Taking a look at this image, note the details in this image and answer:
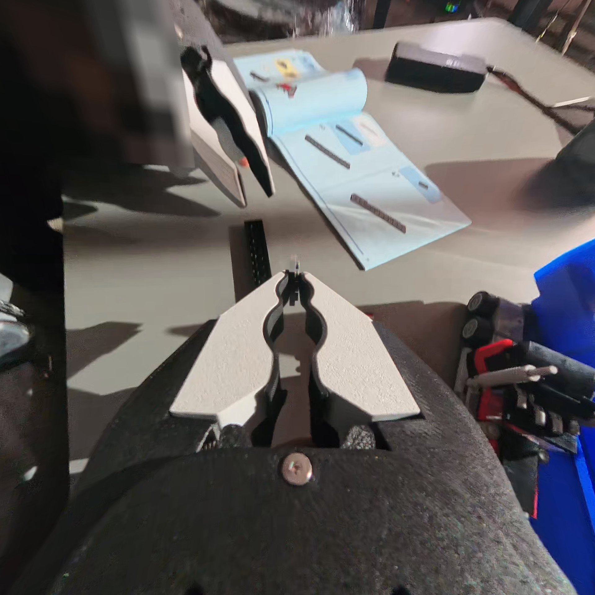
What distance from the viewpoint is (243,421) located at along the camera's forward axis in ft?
0.22

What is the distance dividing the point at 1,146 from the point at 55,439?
239 mm

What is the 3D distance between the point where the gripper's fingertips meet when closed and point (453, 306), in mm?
135

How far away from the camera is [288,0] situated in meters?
0.72

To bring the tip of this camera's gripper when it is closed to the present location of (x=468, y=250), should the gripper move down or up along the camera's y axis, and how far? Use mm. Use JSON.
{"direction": "up", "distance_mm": 27}

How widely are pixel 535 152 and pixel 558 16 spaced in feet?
11.94

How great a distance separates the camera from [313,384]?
160 millimetres

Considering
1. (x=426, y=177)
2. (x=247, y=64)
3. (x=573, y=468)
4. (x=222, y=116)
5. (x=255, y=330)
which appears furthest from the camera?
(x=247, y=64)

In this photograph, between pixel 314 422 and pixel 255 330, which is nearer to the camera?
pixel 255 330

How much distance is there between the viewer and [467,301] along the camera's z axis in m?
0.20

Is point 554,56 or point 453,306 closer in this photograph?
point 453,306

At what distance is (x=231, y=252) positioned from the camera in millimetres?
208

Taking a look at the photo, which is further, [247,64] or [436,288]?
[247,64]

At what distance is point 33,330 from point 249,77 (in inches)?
14.66

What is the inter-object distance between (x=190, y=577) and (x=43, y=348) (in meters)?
0.20

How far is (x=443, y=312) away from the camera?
0.642ft

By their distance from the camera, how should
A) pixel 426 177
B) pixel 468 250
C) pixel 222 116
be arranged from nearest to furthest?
pixel 222 116 → pixel 468 250 → pixel 426 177

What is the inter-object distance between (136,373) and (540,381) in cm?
22.5

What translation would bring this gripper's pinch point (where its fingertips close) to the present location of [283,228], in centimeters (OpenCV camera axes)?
(-1.1, -4.7, 7.0)

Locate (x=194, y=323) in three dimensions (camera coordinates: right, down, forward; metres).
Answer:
(-0.074, 0.019, 0.179)

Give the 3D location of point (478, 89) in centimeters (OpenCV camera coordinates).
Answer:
(25.2, -28.9, 34.7)

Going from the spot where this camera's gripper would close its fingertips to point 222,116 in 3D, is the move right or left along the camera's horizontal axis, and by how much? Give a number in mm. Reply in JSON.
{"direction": "left", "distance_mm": 59}

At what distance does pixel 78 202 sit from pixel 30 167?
0.181 feet

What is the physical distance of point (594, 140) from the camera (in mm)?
255

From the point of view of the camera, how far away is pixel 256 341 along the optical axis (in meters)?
0.09

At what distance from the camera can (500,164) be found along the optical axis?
0.28 m

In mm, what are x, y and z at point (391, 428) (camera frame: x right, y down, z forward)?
(23, 33, 62)
